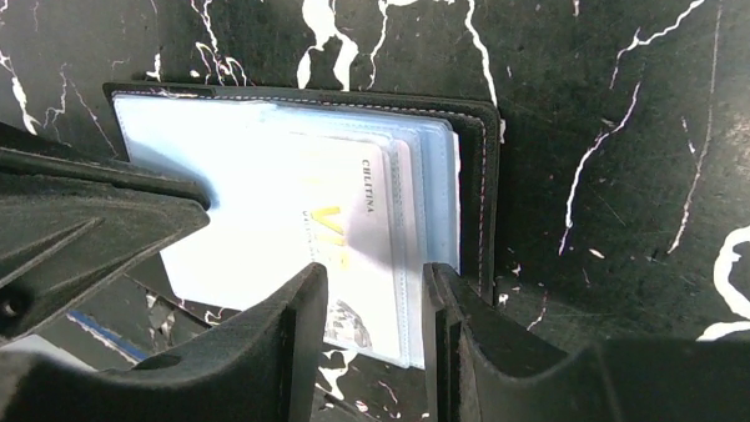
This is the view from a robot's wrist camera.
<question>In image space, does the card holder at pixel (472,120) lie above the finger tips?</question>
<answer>yes</answer>
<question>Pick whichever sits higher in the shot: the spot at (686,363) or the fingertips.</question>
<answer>the fingertips</answer>
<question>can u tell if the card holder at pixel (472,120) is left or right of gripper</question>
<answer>right</answer>
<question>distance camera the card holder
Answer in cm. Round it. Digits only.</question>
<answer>14</answer>
